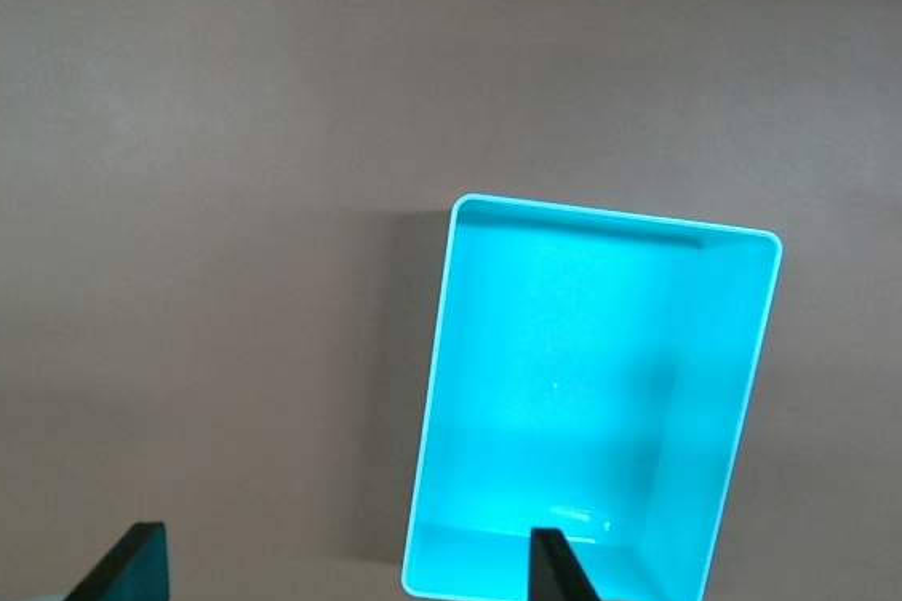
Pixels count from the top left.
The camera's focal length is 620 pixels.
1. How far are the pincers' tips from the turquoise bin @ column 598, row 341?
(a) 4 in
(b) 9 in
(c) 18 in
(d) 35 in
c
